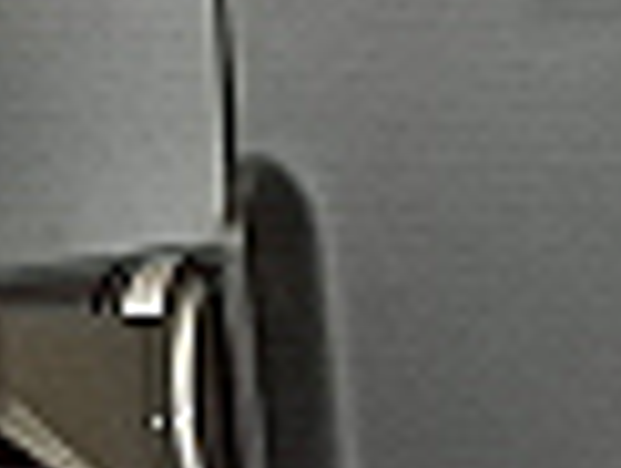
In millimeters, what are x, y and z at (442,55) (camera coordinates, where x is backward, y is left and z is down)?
(-422, -55, -77)

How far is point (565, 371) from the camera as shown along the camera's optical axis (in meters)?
0.39

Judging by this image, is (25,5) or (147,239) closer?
(147,239)

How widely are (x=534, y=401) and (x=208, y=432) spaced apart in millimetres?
129

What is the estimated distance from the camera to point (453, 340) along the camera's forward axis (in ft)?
1.30

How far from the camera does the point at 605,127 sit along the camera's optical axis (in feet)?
1.34

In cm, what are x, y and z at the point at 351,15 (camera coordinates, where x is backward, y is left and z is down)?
(-43.4, -1.7, -10.0)

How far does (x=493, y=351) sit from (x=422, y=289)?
0.119 feet

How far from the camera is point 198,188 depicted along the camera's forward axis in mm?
457

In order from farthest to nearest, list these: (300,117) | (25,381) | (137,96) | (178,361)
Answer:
(137,96)
(300,117)
(178,361)
(25,381)

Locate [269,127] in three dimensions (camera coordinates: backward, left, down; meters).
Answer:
(-0.427, 0.019, -0.049)

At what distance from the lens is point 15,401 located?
26.9 cm

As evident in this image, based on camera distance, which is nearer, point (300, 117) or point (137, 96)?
point (300, 117)

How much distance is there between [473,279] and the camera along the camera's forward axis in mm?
400

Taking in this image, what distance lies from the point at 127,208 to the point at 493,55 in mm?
188

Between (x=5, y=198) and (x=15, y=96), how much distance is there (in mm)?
63

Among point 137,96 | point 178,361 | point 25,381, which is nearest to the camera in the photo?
point 25,381

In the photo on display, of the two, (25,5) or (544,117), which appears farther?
(25,5)

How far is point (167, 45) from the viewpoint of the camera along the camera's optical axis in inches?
19.45

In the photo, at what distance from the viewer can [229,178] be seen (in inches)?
17.33

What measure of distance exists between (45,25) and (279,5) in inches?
6.36

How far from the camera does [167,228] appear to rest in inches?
17.91
